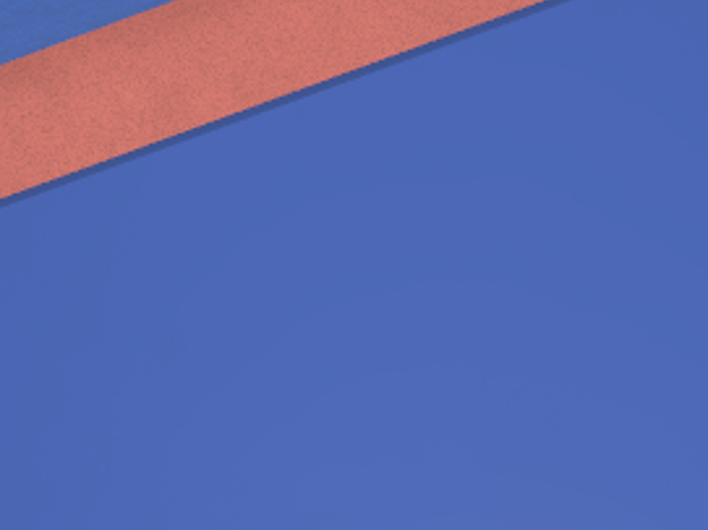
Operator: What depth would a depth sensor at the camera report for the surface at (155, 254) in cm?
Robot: 20 centimeters.
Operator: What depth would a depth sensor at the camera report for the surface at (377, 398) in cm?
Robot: 20 centimeters.
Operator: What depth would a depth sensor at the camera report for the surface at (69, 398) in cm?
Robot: 20 centimeters.
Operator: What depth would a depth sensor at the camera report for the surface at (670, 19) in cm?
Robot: 19 centimeters.
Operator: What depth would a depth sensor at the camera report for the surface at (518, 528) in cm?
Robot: 20 centimeters.
